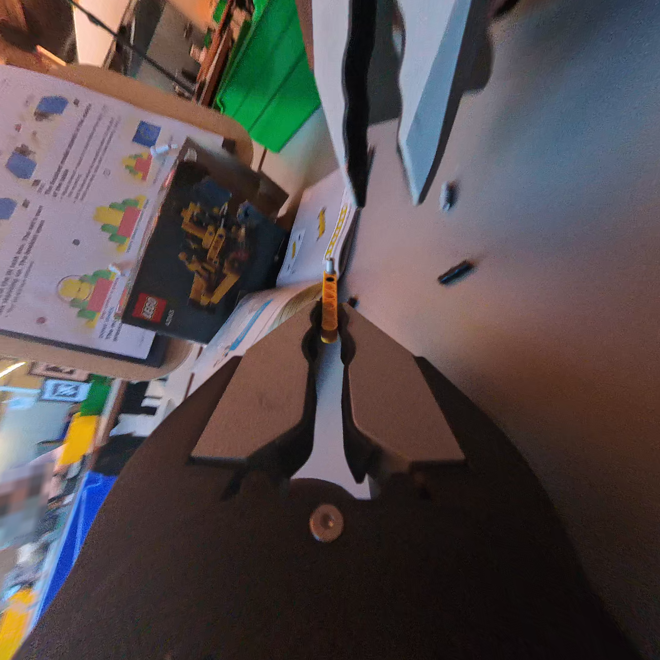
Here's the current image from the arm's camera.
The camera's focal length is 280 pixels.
**Question:** How much distance separates the camera from point 231,16? In cm, please.
**Answer:** Approximately 387.1 cm.

**Question:** For this image, is the camera closer to the printed sheet at 71,214 or not, when compared with the grey pin at 329,266? Answer yes or no.
**Answer:** No.

**Question:** What's the depth of the box at 200,250 in this frame? In cm, please.
**Answer:** Approximately 24.7 cm.

**Question:** Please estimate how far the printed sheet at 71,214 lies from the grey pin at 329,266. In cm, please.
**Answer:** Approximately 31.4 cm.

**Question:** Which one is more in the foreground, point 373,427 or point 72,361?
**Answer:** Point 373,427.

**Question:** the depth at point 599,552? In cm, please.
**Answer:** Approximately 8.2 cm.

**Question:** Compare point 291,236 with point 611,602: which one is closer to the camera?
**Answer:** Point 611,602.

